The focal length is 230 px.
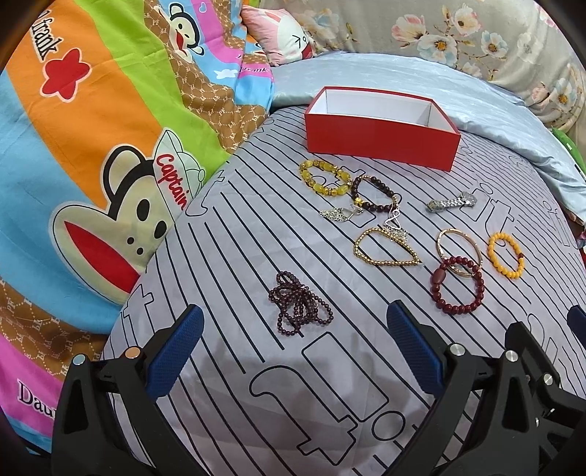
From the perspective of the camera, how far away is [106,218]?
17.7cm

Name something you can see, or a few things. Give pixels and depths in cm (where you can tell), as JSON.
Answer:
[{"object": "dark purple bead string", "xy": [299, 307]}, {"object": "dark brown bracelet", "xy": [373, 193]}, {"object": "yellow bead bracelet", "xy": [324, 177]}, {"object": "gold chain", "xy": [385, 249]}, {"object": "empty red box", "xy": [381, 141], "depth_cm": 27.8}, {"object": "bright cartoon-monkey quilt", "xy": [91, 146]}]

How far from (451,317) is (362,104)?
42.0 cm

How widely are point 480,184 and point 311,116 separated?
0.28 m

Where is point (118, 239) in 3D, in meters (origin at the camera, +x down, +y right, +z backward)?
(0.002, -0.194, -0.195)

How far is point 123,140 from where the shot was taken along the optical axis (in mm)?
186

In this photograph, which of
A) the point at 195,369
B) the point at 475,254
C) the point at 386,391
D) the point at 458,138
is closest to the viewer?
the point at 386,391

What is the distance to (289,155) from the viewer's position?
1.078 ft

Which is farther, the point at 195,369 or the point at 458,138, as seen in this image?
the point at 458,138

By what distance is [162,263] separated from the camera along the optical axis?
8.93 inches

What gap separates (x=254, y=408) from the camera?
133mm

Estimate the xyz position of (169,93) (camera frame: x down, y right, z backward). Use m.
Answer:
(-0.243, -0.209, -0.280)

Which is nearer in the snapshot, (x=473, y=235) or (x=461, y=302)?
(x=461, y=302)

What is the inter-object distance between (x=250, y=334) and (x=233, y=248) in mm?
94

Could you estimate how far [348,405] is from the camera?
12.8 centimetres

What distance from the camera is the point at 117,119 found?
17.2 centimetres

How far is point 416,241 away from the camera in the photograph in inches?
8.29

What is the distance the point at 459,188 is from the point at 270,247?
269 mm
